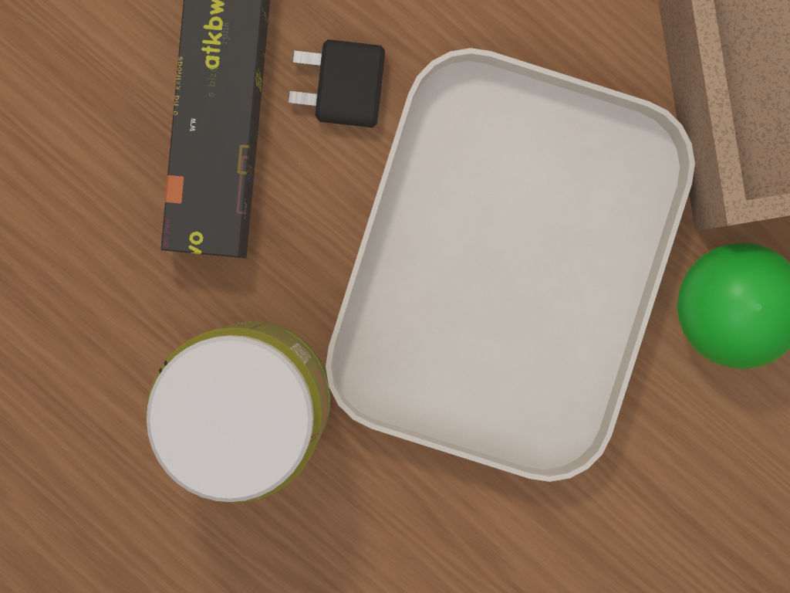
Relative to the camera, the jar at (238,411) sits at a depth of 64.0 centimeters.
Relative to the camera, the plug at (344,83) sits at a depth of 74.1 centimeters.
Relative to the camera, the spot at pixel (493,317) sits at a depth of 75.8 centimeters.
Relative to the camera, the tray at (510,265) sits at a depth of 75.8 centimeters.
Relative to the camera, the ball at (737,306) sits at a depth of 69.6 centimeters.
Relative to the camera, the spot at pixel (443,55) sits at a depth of 73.1 centimeters.
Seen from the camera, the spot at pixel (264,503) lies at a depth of 76.3 centimeters.
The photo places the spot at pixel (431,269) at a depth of 75.8 centimeters.
